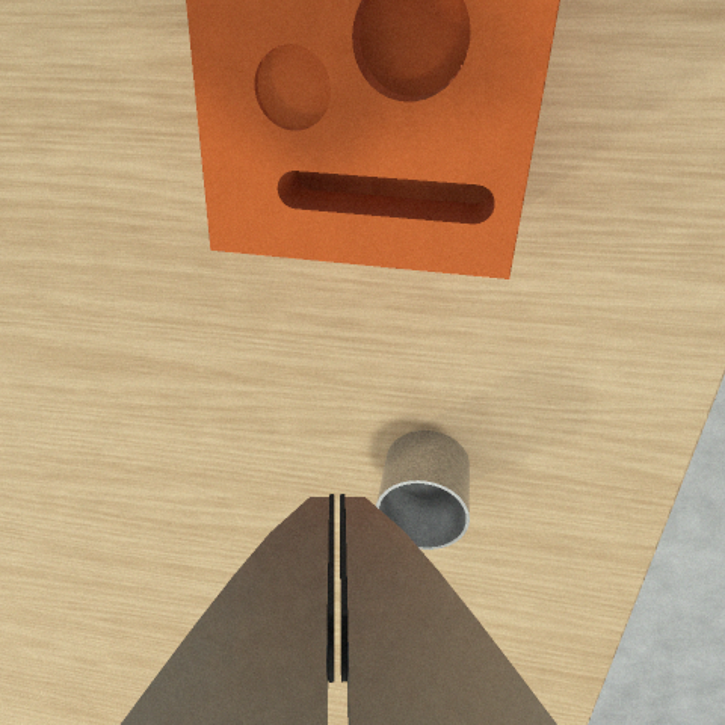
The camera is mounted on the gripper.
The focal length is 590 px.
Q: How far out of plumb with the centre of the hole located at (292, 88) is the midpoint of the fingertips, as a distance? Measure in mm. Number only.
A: 73
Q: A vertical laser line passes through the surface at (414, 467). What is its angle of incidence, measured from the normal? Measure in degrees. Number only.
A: 89
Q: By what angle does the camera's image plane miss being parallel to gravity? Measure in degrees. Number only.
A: 58
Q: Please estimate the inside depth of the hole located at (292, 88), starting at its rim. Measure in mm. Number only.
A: 4
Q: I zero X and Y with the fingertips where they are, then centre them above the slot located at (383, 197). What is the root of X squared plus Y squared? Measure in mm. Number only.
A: 27
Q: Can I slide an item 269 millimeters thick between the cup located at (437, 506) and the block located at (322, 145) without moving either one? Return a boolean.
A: false
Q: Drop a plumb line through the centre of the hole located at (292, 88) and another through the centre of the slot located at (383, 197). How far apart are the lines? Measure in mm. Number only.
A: 47
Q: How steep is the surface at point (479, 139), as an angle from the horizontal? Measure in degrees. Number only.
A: 0
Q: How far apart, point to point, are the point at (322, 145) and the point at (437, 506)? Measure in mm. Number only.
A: 228
